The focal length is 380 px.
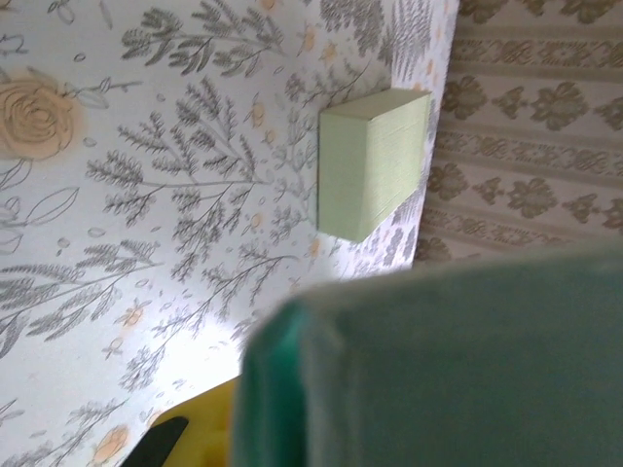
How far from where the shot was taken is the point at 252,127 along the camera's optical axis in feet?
0.74

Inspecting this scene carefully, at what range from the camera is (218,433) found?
62 mm

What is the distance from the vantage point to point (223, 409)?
0.07 metres

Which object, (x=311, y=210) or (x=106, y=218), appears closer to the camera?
(x=106, y=218)

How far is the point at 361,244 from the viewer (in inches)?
17.22

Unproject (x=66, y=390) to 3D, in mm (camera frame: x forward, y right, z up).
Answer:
(164, -109, -68)

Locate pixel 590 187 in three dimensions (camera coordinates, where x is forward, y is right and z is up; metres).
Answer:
(0.557, 0.409, 0.070)

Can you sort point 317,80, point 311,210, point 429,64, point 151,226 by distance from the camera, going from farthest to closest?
1. point 429,64
2. point 311,210
3. point 317,80
4. point 151,226

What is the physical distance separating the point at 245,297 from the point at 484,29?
558mm

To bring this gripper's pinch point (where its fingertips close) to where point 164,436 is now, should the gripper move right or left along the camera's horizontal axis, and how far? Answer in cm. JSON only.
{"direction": "left", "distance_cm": 2.5}

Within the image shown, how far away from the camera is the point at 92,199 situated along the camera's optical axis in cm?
15.3

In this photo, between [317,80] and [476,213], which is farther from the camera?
[476,213]

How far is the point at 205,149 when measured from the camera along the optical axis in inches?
7.77

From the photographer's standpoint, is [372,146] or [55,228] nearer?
[55,228]

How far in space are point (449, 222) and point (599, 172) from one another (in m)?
0.23

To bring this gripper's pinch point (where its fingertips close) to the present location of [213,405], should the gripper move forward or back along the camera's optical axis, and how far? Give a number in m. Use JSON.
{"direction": "back", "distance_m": 0.026}

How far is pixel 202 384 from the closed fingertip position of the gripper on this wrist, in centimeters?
18.2

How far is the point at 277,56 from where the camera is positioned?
22.8 cm

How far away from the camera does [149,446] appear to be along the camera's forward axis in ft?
0.19

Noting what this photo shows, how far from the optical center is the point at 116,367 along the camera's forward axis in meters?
0.18

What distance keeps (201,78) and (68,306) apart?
11.9cm

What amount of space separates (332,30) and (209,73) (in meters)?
0.12

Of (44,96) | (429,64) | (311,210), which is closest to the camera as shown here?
(44,96)

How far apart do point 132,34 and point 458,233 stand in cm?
63.2

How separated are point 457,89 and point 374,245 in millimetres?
324

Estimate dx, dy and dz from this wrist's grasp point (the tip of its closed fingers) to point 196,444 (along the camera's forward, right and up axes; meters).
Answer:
(-0.036, -0.020, 0.002)

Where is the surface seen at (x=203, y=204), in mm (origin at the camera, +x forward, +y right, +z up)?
(207, -61, 16)
